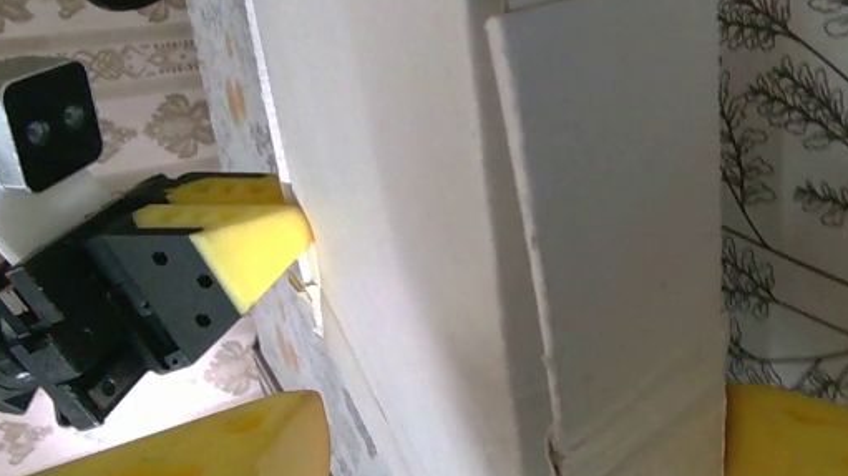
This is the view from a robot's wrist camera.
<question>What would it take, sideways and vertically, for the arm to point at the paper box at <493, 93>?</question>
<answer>3 millimetres left, then 52 millimetres up</answer>
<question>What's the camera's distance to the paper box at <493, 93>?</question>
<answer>roughly 62 millimetres</answer>
